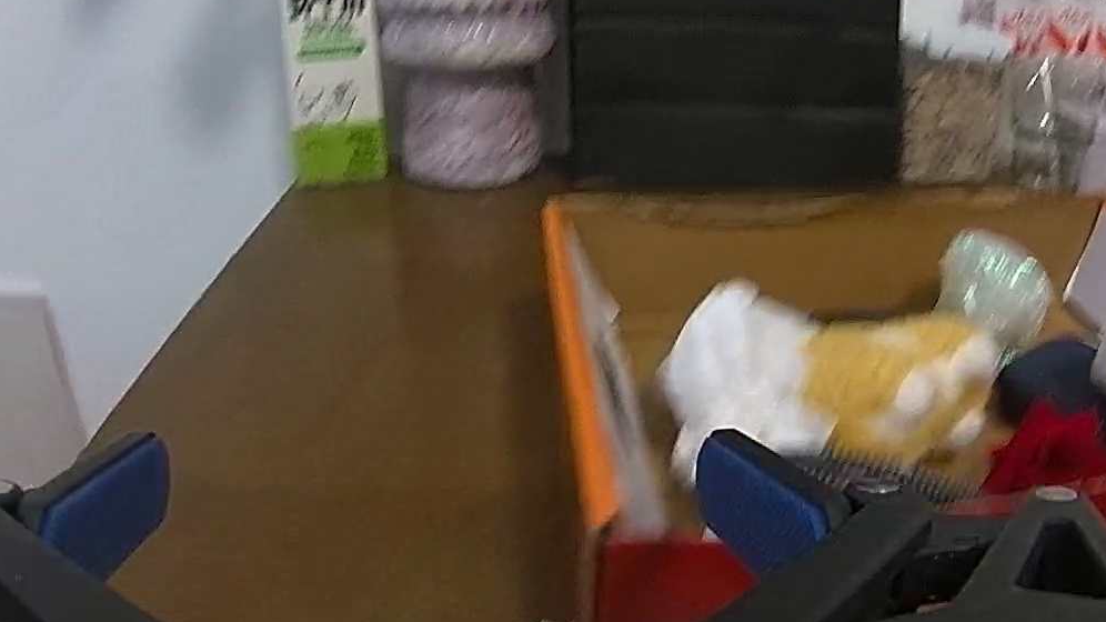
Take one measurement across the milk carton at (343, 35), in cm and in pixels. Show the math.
Actual size ≈ 7.2 cm
Opposite edges: (284, 39), (377, 33)
Size in the image = sqrt((377 - 284)^2 + (39 - 33)^2) = 93 px
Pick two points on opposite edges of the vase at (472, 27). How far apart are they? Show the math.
Actual size ≈ 12.9 cm
Opposite edges: (381, 34), (551, 21)
Size in the image = sqrt((551 - 381)^2 + (34 - 21)^2) = 170 px
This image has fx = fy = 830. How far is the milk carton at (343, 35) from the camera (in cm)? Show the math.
Depth = focal length * actual size / size in the image = 830 * 7.2 / 93 = 64.3 cm
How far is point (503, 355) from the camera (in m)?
0.399
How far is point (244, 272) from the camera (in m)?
0.511
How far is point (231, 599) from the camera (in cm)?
25.6
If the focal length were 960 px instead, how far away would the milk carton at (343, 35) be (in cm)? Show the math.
Depth = focal length * actual size / size in the image = 960 * 7.2 / 93 = 74.3 cm
